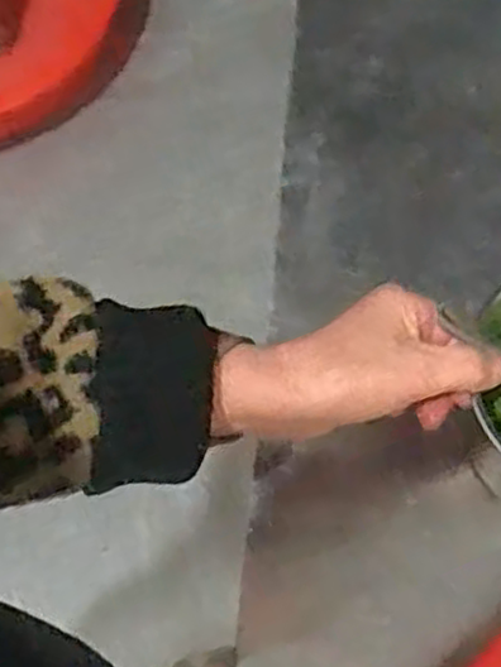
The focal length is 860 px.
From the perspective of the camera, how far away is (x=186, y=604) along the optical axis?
123.1cm

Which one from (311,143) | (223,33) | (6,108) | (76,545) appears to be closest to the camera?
(311,143)

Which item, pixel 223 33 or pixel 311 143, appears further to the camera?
pixel 223 33

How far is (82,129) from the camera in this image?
58.55 inches

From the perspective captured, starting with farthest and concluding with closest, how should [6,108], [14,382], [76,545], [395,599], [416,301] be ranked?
[6,108] → [76,545] → [395,599] → [416,301] → [14,382]

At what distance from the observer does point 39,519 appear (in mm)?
1266

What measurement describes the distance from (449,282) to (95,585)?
86.7 centimetres

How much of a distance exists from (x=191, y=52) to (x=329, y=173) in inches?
42.41

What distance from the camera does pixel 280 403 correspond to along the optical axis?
405 mm

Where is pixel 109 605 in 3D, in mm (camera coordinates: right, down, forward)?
(-192, 378, 1242)

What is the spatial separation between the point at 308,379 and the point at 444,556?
0.542ft

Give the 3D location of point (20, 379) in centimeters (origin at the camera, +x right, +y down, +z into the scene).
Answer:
(-9.4, 1.9, 37.3)

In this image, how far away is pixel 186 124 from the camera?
1.490 m

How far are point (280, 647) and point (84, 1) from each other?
1343 millimetres

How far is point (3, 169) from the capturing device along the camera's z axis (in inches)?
57.25

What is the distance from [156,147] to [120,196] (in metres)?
0.109

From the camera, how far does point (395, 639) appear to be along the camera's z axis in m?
0.477

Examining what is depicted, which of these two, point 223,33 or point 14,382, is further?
point 223,33

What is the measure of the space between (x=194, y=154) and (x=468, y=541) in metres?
1.065

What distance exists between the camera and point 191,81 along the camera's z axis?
61.05 inches

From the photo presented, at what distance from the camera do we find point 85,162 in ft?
4.743

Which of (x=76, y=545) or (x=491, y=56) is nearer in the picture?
(x=491, y=56)

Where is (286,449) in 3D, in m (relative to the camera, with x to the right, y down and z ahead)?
(0.023, 0.069, 0.520)
